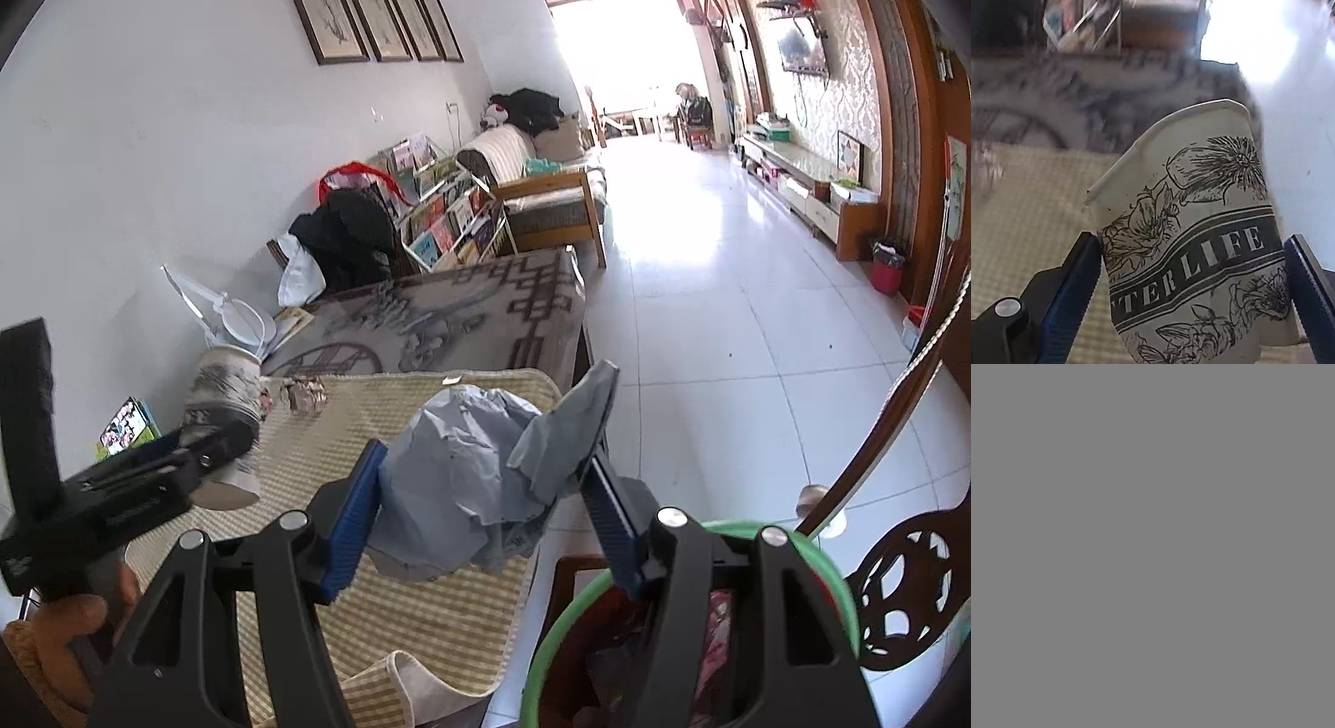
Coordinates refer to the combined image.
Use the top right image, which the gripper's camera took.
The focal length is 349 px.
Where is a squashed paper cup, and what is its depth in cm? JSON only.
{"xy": [1192, 254], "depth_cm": 9.1}
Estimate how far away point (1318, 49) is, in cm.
280.4
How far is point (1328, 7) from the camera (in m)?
3.696
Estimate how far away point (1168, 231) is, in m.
0.095
